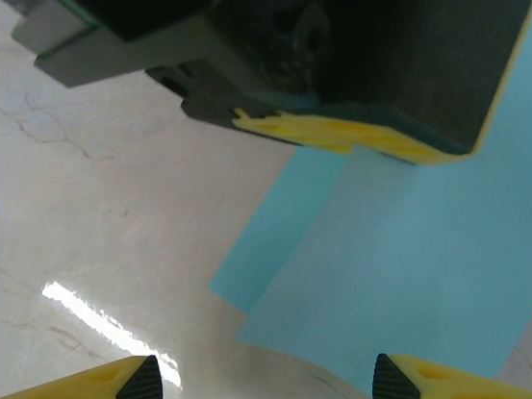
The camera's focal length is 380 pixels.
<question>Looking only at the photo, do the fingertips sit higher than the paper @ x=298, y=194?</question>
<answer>no</answer>
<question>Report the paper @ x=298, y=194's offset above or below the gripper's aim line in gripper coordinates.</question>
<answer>up: 24 mm</answer>
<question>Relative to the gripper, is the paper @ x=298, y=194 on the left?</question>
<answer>no</answer>
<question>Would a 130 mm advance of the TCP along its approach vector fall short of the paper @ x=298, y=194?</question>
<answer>no</answer>
